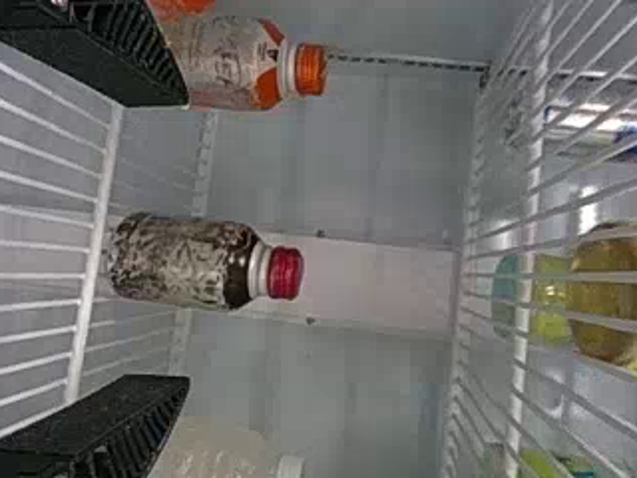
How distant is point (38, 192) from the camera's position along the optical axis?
25.3cm

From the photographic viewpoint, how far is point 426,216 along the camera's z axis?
449 millimetres

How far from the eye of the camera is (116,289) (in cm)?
30.9

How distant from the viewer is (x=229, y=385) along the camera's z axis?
0.464m

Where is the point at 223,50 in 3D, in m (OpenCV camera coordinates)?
(-0.065, -0.131, 0.305)

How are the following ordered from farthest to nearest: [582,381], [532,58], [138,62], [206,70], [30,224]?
[582,381] → [206,70] → [532,58] → [30,224] → [138,62]

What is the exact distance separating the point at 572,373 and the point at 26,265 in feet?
1.551

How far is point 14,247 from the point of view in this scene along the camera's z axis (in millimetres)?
240

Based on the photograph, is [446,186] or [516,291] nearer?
[516,291]

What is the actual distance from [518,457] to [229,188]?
0.363m

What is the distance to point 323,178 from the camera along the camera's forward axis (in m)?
0.465

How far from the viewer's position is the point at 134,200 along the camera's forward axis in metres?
0.377

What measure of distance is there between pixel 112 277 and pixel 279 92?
0.176 meters

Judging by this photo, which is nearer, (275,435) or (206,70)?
(206,70)

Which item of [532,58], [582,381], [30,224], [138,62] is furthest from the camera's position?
[582,381]

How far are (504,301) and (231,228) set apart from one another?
19.1 centimetres

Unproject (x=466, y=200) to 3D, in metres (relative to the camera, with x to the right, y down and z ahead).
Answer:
(0.152, -0.040, 0.431)

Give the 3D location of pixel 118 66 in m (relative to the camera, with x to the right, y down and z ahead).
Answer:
(-0.060, -0.052, 0.134)

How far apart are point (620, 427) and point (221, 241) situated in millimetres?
237

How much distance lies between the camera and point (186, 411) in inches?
18.43

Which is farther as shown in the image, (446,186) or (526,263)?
(446,186)

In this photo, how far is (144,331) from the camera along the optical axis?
392 mm

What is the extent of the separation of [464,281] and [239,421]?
275 millimetres
